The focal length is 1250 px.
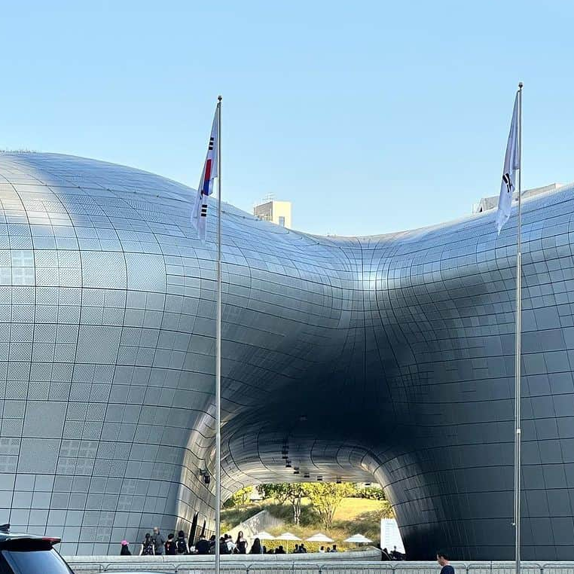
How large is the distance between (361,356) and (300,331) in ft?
15.5

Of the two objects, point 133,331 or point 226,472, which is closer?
point 133,331

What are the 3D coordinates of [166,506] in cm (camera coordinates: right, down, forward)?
(-433, 792, 4494)

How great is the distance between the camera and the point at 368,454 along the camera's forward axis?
66.8m

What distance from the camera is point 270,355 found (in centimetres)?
5063

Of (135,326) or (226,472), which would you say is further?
(226,472)

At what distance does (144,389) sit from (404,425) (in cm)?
1647

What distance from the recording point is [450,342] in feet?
164

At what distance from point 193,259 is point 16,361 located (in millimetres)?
7191

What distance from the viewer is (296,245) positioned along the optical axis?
51037 millimetres

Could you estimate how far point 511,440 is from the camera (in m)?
48.9

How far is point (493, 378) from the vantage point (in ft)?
161

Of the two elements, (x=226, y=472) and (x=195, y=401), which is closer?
(x=195, y=401)

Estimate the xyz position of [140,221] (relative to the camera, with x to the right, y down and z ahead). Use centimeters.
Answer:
(-523, -232, 4452)

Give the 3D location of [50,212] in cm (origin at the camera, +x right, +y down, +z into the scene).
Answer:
(-819, -256, 4319)

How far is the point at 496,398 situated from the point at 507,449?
2029 millimetres

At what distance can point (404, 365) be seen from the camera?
52986mm

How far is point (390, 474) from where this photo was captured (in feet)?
213

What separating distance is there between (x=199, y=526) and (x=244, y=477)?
24028 millimetres

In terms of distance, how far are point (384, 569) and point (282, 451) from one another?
131 ft

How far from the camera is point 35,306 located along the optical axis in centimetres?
4212
